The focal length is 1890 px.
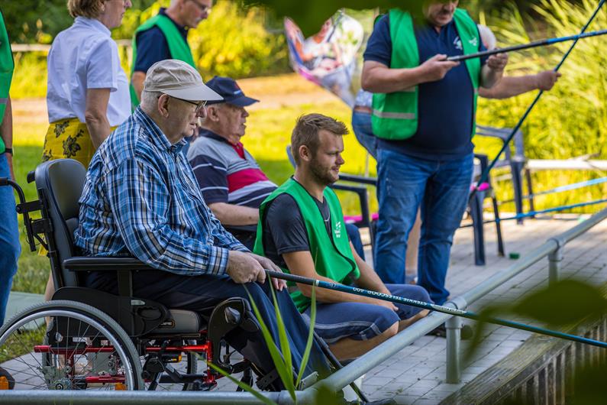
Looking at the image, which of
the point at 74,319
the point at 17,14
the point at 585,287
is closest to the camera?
the point at 585,287

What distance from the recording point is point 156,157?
21.6ft

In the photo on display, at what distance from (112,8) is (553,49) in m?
14.7

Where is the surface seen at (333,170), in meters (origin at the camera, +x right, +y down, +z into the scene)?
(0.12, -0.13, 7.70)

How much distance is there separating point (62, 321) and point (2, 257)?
1.53m

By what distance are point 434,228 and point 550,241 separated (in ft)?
2.57

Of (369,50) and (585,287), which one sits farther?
(369,50)

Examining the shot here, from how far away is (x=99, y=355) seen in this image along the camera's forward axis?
653 cm

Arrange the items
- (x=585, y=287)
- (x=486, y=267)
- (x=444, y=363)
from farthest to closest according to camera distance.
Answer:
(x=486, y=267)
(x=444, y=363)
(x=585, y=287)

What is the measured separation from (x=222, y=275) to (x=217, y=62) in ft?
99.8

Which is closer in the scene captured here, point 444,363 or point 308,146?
point 444,363

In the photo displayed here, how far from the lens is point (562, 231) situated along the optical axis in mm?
16125

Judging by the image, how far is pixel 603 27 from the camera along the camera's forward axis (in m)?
19.8

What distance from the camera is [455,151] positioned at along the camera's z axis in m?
9.84

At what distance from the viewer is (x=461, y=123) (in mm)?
9828

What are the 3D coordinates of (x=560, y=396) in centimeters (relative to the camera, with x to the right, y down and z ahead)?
(29, 22, 214)

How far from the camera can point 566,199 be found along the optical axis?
18.6 m

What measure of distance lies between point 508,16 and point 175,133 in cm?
1976

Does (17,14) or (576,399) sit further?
(17,14)

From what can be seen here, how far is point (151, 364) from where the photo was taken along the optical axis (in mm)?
6480

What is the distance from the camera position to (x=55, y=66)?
28.5ft

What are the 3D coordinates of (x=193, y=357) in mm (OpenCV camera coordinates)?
(-431, 607, 7410)

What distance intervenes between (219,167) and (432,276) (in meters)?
1.81
